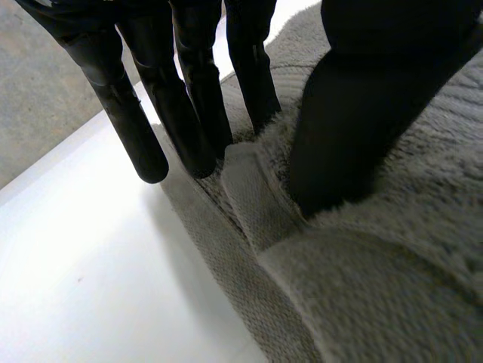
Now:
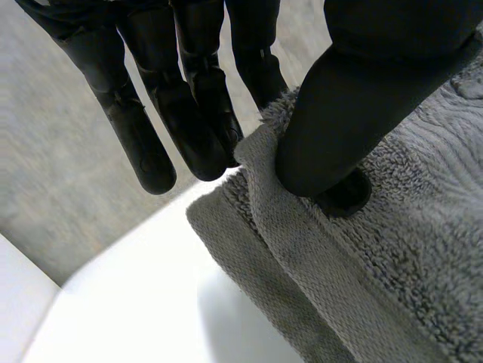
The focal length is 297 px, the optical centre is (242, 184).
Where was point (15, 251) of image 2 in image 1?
out of view
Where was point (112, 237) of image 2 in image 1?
[17, 168]
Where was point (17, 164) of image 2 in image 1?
out of view
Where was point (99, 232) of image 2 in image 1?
[1, 162]
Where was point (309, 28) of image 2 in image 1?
out of view
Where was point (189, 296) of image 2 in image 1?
[78, 192]
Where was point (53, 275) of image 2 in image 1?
out of view
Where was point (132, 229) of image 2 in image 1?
[39, 158]
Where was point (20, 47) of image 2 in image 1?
out of view
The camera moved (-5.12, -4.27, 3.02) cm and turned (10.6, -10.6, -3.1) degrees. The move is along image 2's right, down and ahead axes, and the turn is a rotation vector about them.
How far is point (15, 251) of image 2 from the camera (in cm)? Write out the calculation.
In image 1: out of view, so can't triangulate
Estimated depth ≈ 46.6 cm
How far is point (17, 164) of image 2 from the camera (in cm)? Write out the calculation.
In image 1: out of view, so can't triangulate
Estimated depth ≈ 46.3 cm
